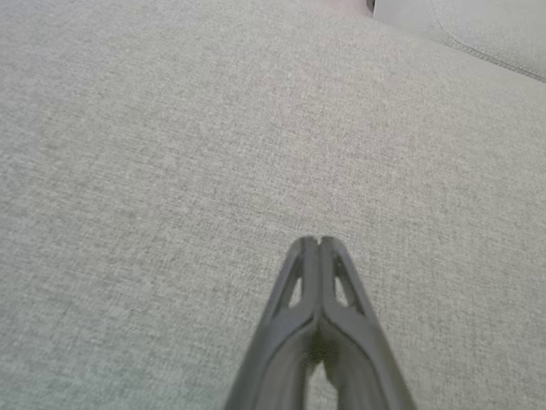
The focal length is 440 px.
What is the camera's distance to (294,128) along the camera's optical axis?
0.209m

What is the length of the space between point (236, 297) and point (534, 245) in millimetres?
139

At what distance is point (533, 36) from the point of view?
597 mm

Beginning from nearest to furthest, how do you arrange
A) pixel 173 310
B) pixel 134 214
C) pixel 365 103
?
pixel 173 310 → pixel 134 214 → pixel 365 103

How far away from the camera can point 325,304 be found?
0.080m

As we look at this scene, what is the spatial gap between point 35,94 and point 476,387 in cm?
20.3

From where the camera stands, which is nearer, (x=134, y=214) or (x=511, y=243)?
(x=134, y=214)

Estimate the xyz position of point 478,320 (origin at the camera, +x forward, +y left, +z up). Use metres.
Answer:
(0.155, -0.077, -0.043)

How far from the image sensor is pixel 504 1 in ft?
2.273

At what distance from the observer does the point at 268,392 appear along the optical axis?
65 mm

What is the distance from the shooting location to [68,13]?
244mm

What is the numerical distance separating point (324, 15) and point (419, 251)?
24.4 cm

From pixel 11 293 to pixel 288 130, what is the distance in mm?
127

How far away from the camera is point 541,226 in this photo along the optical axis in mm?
197

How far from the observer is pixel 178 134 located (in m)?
0.188

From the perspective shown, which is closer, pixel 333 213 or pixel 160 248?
pixel 160 248

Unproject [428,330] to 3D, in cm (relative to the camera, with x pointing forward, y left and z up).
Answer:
(14.8, -5.5, -4.4)

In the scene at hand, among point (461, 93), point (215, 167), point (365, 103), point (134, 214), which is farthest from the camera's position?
point (461, 93)

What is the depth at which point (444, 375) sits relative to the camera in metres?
0.139

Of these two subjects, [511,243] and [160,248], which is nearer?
[160,248]

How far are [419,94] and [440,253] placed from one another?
133 millimetres

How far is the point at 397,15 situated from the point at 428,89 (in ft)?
2.142

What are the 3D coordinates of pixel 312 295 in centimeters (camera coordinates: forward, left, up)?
(8.2, -0.8, -1.7)
